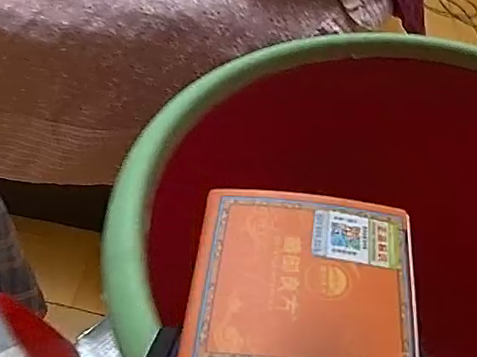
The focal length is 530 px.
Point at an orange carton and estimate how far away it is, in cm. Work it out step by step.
Location: (301, 330)
Endpoints: (186, 313), (415, 335)
Size in pixels = sqrt((415 - 186)**2 + (335 - 313)**2) = 230 px
Actual size ~ 4.2 cm
Depth = focal length * actual size / size in pixels = 530 * 4.2 / 230 = 9.7 cm
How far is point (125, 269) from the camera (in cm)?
16.1
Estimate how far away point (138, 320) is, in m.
0.151
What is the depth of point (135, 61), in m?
0.552
